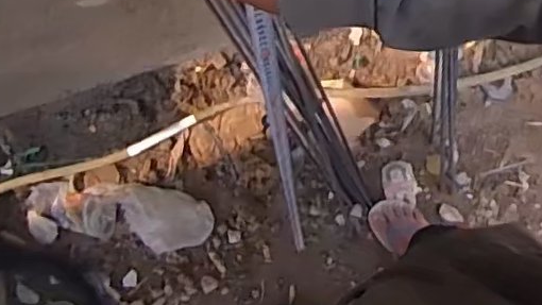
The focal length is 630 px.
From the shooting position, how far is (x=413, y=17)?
28.9 cm

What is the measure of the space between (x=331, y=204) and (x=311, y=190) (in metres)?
0.056

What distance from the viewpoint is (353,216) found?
149.8 centimetres

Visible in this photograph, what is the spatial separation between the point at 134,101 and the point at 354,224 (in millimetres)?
622

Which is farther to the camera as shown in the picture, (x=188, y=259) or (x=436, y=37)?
(x=188, y=259)

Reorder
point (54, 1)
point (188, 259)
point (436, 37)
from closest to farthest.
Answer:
point (436, 37)
point (54, 1)
point (188, 259)

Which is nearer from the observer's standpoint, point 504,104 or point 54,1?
point 54,1

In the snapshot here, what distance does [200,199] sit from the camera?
1588 mm

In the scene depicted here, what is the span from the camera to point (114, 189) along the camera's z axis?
158.8cm

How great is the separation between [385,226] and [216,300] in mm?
455

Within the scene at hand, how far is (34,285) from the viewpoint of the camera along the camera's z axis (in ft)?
5.293

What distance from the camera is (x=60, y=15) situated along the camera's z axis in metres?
1.145

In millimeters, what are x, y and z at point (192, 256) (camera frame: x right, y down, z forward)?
(-191, 256, 1588)

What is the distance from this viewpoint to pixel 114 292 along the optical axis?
1611 mm

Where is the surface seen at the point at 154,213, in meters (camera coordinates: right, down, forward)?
(-0.275, 0.143, 1.532)

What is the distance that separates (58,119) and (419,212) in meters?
0.909

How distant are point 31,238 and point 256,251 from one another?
55.5 centimetres

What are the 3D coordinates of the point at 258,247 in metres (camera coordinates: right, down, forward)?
(-0.028, 0.228, 1.551)

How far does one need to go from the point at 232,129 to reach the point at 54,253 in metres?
0.536

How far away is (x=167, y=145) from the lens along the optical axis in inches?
62.80

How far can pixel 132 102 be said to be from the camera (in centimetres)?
159.3

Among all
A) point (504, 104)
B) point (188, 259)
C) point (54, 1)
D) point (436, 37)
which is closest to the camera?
point (436, 37)

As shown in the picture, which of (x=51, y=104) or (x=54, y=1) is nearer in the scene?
(x=54, y=1)
